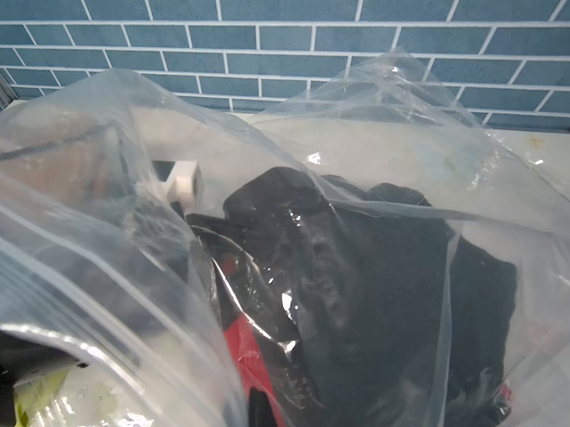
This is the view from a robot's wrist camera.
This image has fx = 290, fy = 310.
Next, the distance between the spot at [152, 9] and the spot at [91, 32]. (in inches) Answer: 5.6in.
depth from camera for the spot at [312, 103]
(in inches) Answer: 22.7in.
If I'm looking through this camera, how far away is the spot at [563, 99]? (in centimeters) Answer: 52.2cm.
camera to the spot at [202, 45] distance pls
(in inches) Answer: 21.4in.
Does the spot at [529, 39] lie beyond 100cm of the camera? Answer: No.
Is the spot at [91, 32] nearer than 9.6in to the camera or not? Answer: No.
